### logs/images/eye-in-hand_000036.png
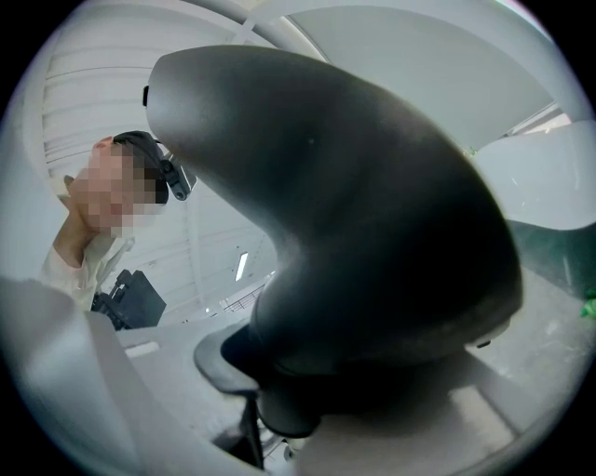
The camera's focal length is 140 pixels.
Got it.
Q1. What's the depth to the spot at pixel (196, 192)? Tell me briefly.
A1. Approximately 1.69 m.

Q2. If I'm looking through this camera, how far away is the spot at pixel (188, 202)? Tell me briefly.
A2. Close to 1.70 m.

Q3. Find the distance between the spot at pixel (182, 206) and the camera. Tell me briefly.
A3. Maybe 1.73 m.

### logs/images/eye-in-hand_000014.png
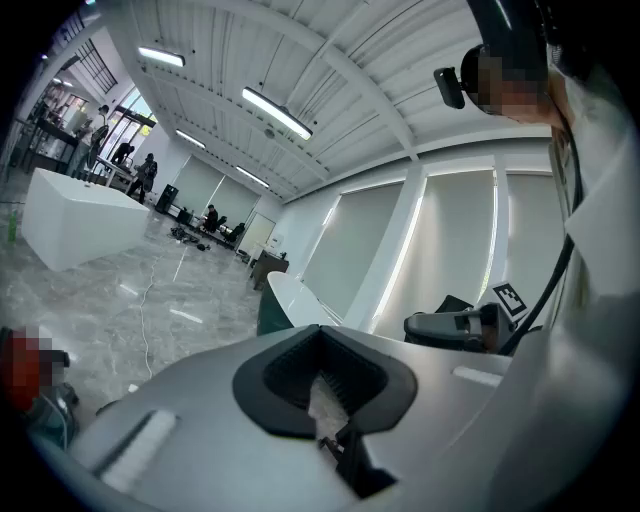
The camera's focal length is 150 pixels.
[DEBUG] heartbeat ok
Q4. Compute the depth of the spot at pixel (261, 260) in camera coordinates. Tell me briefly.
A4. Depth: 3.34 m.

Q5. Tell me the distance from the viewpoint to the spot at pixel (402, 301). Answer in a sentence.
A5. I'd say 1.40 m.

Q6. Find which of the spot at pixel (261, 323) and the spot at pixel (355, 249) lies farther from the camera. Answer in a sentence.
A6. I'd go with the spot at pixel (355, 249).

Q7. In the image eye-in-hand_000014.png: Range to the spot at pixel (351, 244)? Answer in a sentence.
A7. The camera is 2.34 m from the spot at pixel (351, 244).

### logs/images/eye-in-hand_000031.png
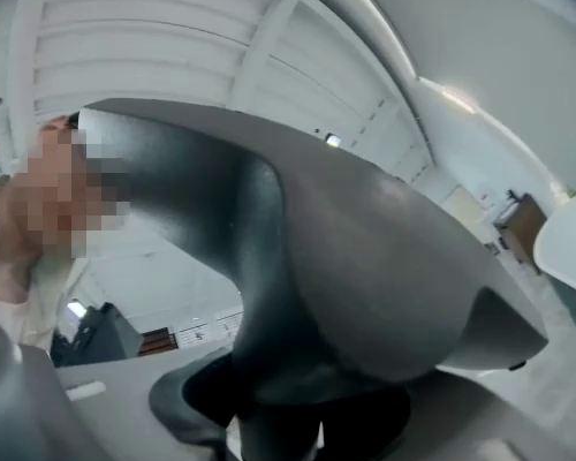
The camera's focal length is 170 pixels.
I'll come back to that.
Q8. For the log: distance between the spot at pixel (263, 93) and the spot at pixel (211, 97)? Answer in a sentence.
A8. I'd say 0.52 m.

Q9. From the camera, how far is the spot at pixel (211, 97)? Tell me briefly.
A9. Looks like 1.35 m.

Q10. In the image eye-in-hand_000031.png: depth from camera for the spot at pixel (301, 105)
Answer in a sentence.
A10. The spot at pixel (301, 105) sits about 1.85 m away.

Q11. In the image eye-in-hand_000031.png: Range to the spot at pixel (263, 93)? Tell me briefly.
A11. 1.56 m.

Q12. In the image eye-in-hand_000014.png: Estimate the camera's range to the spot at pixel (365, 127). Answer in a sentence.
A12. It's 1.81 m away.

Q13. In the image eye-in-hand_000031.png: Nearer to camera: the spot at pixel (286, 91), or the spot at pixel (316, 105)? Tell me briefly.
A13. The spot at pixel (286, 91), I think.

